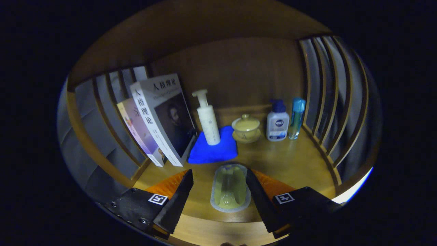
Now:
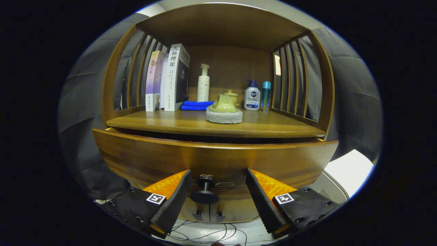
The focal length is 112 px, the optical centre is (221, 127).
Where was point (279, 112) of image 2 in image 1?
[310, 137]
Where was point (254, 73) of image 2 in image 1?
[278, 80]
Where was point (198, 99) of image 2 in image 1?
[207, 140]
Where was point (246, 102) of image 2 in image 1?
[269, 134]
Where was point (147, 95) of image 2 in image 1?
[147, 155]
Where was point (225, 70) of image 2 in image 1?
[234, 81]
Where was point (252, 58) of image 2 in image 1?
[270, 52]
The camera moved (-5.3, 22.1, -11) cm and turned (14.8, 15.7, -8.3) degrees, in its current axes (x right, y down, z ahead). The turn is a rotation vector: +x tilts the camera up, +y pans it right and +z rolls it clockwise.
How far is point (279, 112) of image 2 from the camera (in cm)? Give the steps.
In image 1: (310, 137)
Lens distortion: too large to triangulate
Depth: about 41.5 cm
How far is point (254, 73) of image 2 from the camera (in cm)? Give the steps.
In image 1: (278, 80)
Lens distortion: too large to triangulate
Depth: about 45.4 cm
